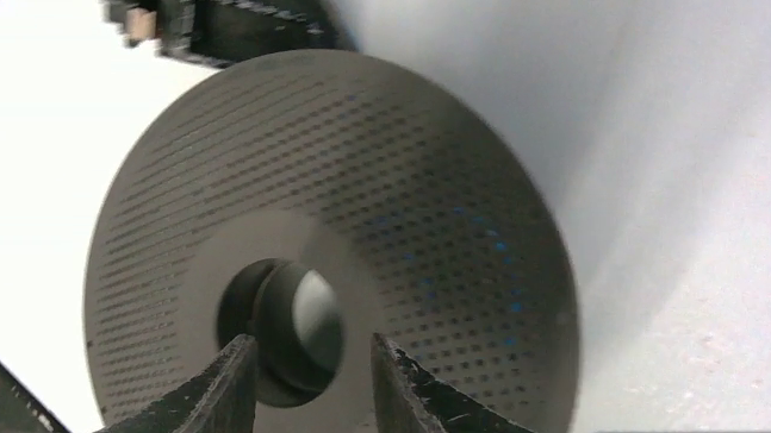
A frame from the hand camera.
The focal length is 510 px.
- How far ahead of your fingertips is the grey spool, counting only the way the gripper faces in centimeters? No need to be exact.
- Approx. 6 cm.
